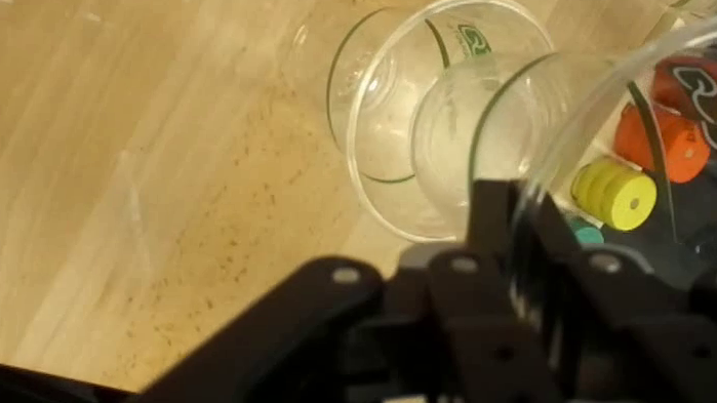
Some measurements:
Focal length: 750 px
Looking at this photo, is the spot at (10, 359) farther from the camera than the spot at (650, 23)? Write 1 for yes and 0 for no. 0
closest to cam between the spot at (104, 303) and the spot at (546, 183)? the spot at (546, 183)
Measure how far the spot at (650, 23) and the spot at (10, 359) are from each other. 0.378 m
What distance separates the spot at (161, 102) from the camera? 0.328 m
